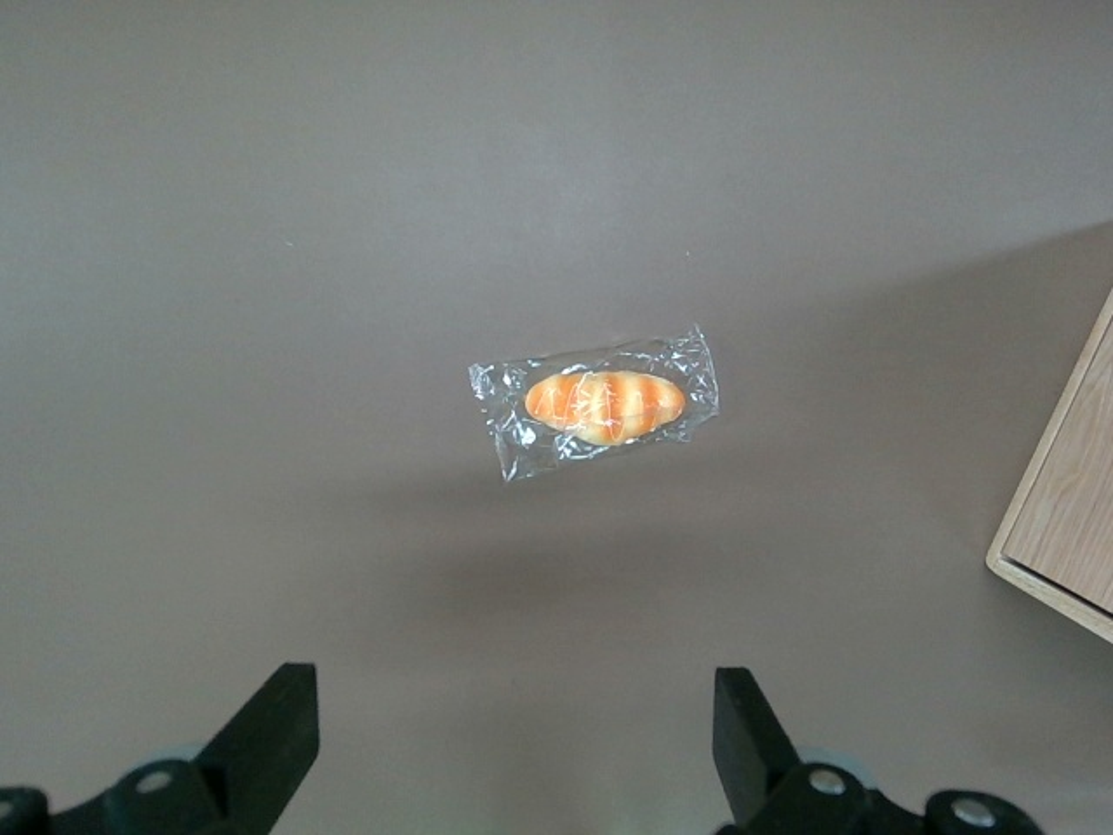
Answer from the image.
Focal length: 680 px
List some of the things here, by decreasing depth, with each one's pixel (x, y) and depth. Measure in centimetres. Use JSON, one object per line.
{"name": "plastic wrapped bread", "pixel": [543, 414], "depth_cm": 57.0}
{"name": "light wooden box", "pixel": [1054, 540], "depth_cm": 54.3}

